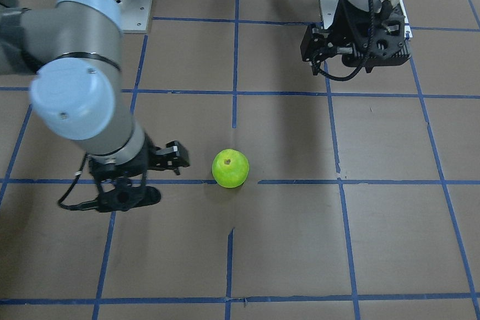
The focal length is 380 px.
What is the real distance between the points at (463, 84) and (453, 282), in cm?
51.4
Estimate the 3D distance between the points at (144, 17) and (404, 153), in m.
0.779
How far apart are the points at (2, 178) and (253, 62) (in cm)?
63.8
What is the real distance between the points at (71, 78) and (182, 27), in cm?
71.8
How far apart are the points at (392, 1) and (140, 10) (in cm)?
81.4
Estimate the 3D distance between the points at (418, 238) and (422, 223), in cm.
3.5
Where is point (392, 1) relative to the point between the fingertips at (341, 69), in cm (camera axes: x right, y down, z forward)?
2.5, -5.6, -18.5
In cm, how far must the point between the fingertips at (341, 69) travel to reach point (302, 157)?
29.3
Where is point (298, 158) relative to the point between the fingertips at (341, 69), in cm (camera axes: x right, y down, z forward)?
-5.3, 17.4, 23.3
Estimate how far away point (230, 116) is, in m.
0.936
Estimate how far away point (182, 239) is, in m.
0.788
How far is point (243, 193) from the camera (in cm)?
83.7
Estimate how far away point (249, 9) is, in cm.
111.8
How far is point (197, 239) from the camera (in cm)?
78.8
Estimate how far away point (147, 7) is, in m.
1.089
